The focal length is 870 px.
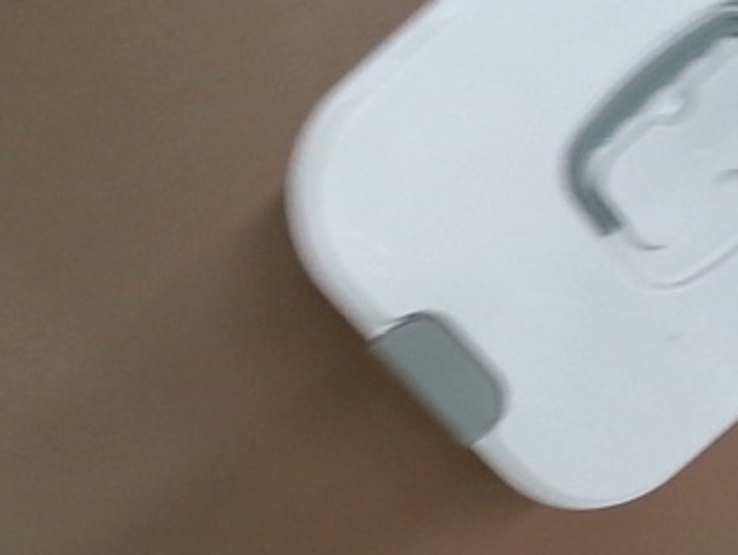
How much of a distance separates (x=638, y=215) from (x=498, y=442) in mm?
122

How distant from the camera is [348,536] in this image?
551 mm

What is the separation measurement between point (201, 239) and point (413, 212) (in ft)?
0.607

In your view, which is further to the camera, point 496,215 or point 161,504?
point 161,504

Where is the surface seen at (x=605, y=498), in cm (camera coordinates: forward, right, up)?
(39.9, 11.3, -10.6)

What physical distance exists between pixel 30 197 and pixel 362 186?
0.227 m

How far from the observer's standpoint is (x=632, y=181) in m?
0.378

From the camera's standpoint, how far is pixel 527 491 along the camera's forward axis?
40.1 centimetres

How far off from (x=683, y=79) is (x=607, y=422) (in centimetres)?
16.1

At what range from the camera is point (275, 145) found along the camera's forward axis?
51.4cm

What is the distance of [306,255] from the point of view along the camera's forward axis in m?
0.375

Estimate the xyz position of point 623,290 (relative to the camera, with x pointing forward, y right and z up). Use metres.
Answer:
(0.384, 0.116, -0.006)

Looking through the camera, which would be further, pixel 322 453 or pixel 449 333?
pixel 322 453

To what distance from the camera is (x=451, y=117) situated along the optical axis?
0.367 m

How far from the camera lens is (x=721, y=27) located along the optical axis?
1.224ft

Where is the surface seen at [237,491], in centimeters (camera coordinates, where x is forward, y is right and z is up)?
(54.0, -7.9, -13.2)

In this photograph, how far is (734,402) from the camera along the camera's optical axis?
0.395 metres

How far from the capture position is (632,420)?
0.393 m

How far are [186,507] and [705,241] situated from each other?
345 millimetres

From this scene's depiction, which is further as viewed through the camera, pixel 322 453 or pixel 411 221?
pixel 322 453

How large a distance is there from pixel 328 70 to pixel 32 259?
0.638ft
